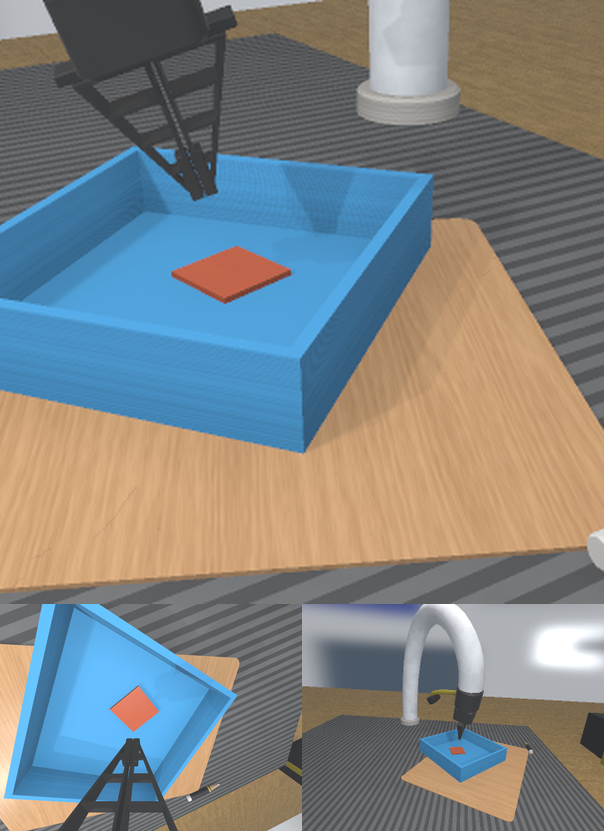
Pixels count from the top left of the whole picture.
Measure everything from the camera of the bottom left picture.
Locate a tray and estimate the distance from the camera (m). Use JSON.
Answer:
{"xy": [84, 697], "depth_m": 0.161}

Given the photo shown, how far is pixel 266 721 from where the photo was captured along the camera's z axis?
27.4 centimetres

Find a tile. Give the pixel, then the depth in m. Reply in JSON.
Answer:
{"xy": [134, 709], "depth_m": 0.180}

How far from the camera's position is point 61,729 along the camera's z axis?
171mm

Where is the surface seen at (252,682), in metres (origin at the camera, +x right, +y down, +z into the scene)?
(0.166, -0.057, 0.220)

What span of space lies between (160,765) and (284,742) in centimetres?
31.7

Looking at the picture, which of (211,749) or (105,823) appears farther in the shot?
(105,823)

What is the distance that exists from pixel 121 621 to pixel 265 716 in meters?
0.31

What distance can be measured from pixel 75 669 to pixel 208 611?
166 millimetres

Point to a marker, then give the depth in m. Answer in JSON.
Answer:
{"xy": [201, 792], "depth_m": 0.314}

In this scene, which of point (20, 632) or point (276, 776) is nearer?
point (20, 632)

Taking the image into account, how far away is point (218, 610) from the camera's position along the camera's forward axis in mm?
160

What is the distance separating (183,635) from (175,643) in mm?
13

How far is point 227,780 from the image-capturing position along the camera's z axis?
338 mm

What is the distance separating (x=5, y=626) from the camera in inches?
4.79

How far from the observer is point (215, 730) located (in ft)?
0.80

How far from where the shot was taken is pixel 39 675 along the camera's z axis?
10.5 centimetres

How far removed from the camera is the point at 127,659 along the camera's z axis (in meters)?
0.15

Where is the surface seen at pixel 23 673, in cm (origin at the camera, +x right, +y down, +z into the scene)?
(-13.1, -4.5, 13.8)

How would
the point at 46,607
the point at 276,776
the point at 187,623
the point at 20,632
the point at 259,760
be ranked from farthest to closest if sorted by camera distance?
the point at 276,776 → the point at 259,760 → the point at 187,623 → the point at 20,632 → the point at 46,607
